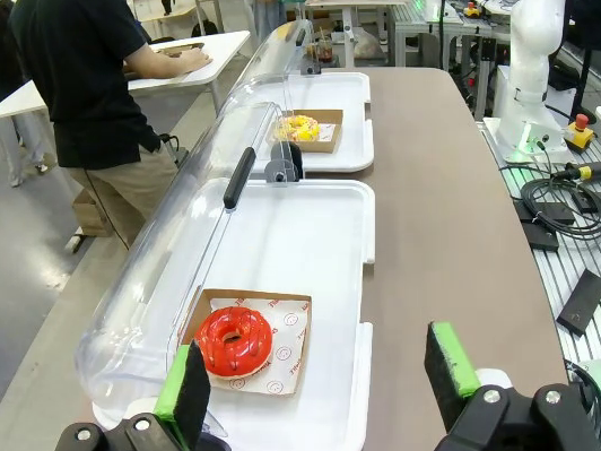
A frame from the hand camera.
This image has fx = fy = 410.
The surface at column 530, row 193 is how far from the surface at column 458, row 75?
238.7 cm or so.
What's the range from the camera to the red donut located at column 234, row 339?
45.8 cm or so.
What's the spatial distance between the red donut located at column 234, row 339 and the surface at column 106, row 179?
Best guess: 85.3 cm.
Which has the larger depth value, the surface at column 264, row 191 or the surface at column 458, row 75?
My answer is the surface at column 458, row 75.
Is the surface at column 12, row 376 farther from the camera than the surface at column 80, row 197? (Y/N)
N.
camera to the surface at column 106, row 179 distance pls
About 110.3 cm from the camera.
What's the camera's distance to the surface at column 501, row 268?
Its depth is about 53.6 cm.
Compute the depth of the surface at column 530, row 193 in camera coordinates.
It's about 85.4 cm away.
